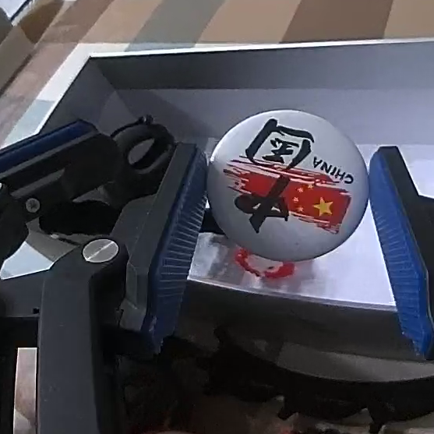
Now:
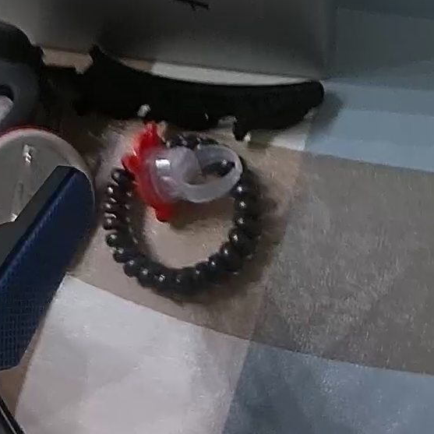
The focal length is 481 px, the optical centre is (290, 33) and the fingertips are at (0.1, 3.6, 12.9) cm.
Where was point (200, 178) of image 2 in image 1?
out of view
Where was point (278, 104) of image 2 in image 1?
[412, 400]
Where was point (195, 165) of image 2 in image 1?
out of view
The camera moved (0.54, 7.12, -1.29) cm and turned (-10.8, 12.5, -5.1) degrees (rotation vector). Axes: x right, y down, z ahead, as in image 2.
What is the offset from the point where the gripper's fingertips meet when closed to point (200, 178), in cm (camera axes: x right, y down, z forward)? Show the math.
Match in image 1: out of view, so can't triangulate
Estimated depth ≈ 13.5 cm
Right of the camera = (x - centre x) × depth / focal length = (200 - 290) × 13.5 / 481 = -2.5 cm
Down from the camera = (y - centre y) × depth / focal length = (178 - 33) × 13.5 / 481 = 4.1 cm
Offset = (right, down, depth) - fingertips = (-2.5, 4.1, 13.5) - (0.1, 3.6, 12.9) = (-2.6, 0.5, 0.6) cm
If I closed now, would that point be between the fingertips? maybe
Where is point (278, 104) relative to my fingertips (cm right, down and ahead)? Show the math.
Match in image 1: (412, 400)
Lens distortion: too large to triangulate
Estimated depth ≈ 15.1 cm
Right of the camera = (x - centre x) × depth / focal length = (278 - 290) × 15.1 / 481 = -0.4 cm
Down from the camera = (y - centre y) × depth / focal length = (104 - 33) × 15.1 / 481 = 2.2 cm
Offset = (right, down, depth) - fingertips = (-0.4, 2.2, 15.1) - (0.1, 3.6, 12.9) = (-0.5, -1.4, 2.2) cm
If I closed now, would that point be between the fingertips? no
